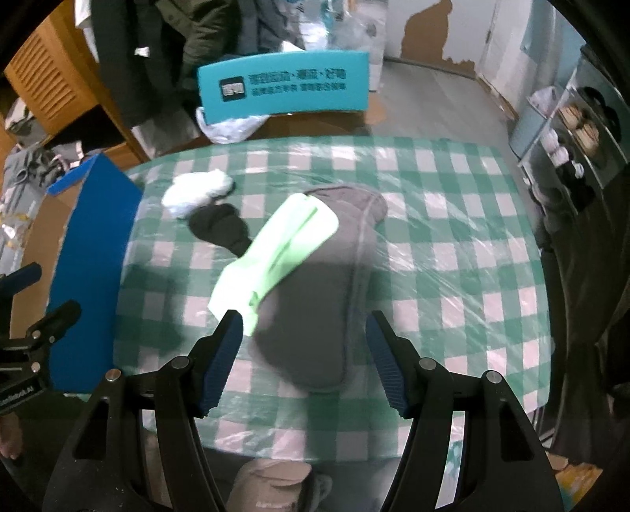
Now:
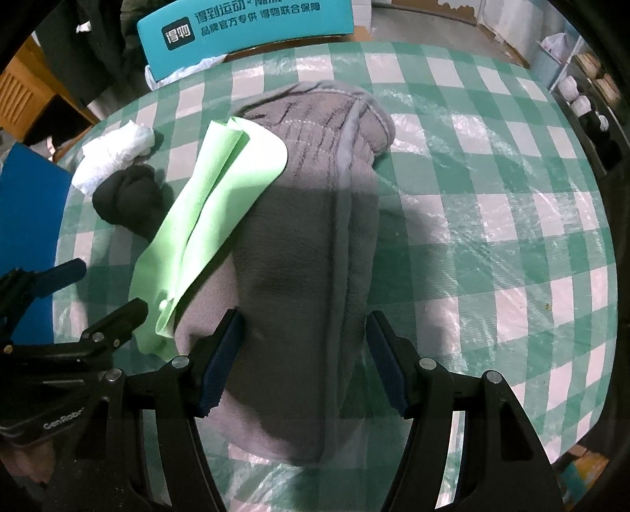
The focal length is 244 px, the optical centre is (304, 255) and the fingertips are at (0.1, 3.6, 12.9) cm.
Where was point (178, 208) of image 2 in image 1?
[266, 239]
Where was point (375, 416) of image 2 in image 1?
[371, 365]
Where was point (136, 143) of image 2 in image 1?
[222, 187]
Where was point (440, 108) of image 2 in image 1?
[417, 188]
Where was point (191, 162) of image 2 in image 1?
[260, 208]
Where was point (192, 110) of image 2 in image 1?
[259, 169]
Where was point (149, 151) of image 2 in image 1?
[226, 193]
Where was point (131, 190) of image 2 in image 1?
[224, 220]
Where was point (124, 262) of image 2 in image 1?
[205, 268]
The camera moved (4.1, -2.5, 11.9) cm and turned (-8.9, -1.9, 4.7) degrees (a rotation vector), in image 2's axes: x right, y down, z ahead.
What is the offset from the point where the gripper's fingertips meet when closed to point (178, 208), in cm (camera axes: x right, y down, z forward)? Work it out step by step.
Same point in image 1: (266, 239)
Lens distortion: too large to triangulate
Depth by eye ≈ 12.8 cm
Right of the camera ≈ -7.5 cm
Down from the camera ≈ -2.7 cm
From the fingertips = (right, down, depth) − fingertips = (-7.5, -2.7, 12.8) − (0.1, 3.6, 12.9) = (-7.6, -6.3, -0.1) cm
Would closing now pinch that exact spot? no
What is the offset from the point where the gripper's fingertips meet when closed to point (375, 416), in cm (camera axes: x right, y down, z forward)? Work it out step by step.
Same point in image 1: (371, 365)
Lens distortion: too large to triangulate
Depth by eye ≈ 11.5 cm
Right of the camera ≈ 4.2 cm
Down from the camera ≈ 9.5 cm
From the fingertips = (right, down, depth) − fingertips = (4.2, 9.5, 11.5) − (0.1, 3.6, 12.9) = (4.1, 5.9, -1.4) cm
Would closing now pinch that exact spot? no
